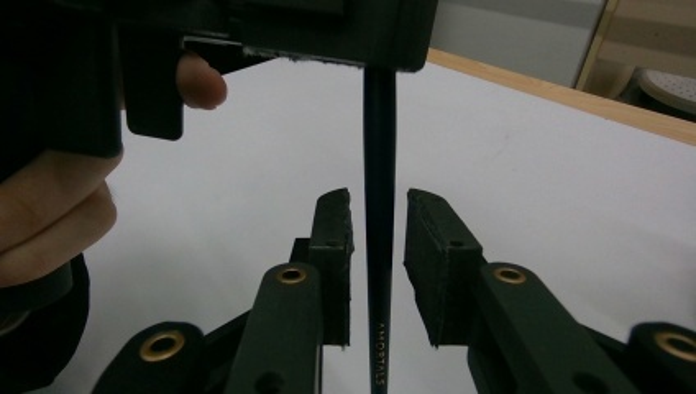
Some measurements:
estimated depth of pixel (380, 115): 7.1 cm
estimated depth of pixel (662, 32): 108.3 cm
estimated depth of the dark handle at (378, 247): 8.0 cm
estimated depth of pixel (430, 145): 33.4 cm
estimated depth of pixel (524, 178): 28.8 cm
estimated depth of pixel (549, 153): 31.2 cm
pixel (132, 368) camera range: 5.2 cm
pixel (270, 86) camera distance: 45.6 cm
